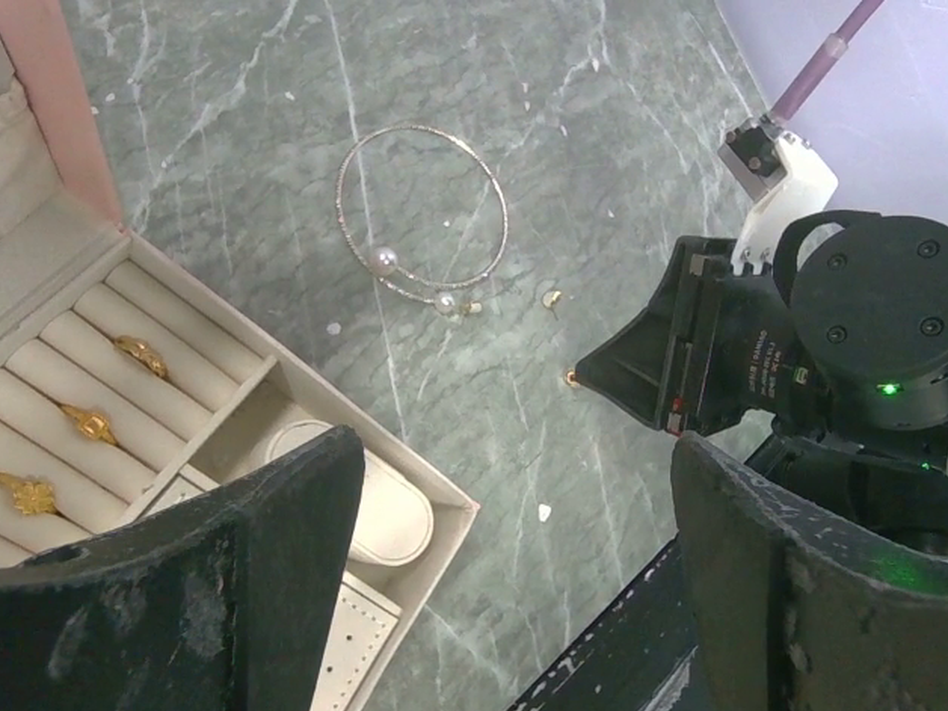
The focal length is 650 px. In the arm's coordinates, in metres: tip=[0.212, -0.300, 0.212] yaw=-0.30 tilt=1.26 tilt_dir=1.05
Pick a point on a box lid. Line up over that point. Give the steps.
Box lid: pixel (55, 91)
Spot straight below the gripper: (291, 506)
Gap right in the image: about -0.107 m
Gap up in the image: about 0.092 m
Image right, in the arm's axes = (cos(yaw), sin(yaw)) = (cos(-0.30), sin(-0.30)) = (0.955, -0.296)
Image up, in the arm's axes = (-sin(yaw), cos(yaw)) = (0.296, 0.955)
Move = gap right * image right + gap up * image up = -0.107 * (0.955, -0.296) + 0.092 * (0.296, 0.955) = (-0.075, 0.120) m
Goal = tip + move = (0.212, -0.300) + (-0.075, 0.120) = (0.137, -0.180) m
Distance to move = sqrt((-0.075)^2 + 0.120^2) = 0.142 m
Lined up already (within 0.02 m)? 0.142 >= 0.02, so no
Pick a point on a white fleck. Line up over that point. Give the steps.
White fleck: pixel (544, 512)
Spot straight below the gripper: (291, 506)
Gap right in the image: about 0.145 m
Gap up in the image: about 0.006 m
Image right, in the arm's axes = (cos(yaw), sin(yaw)) = (cos(-0.30), sin(-0.30)) = (0.955, -0.296)
Image up, in the arm's axes = (-sin(yaw), cos(yaw)) = (0.296, 0.955)
Move = gap right * image right + gap up * image up = 0.145 * (0.955, -0.296) + 0.006 * (0.296, 0.955) = (0.140, -0.037) m
Goal = tip + move = (0.212, -0.300) + (0.140, -0.037) = (0.352, -0.337) m
Distance to move = sqrt(0.140^2 + (-0.037)^2) = 0.145 m
Lined up already (within 0.02 m)? 0.145 >= 0.02, so no
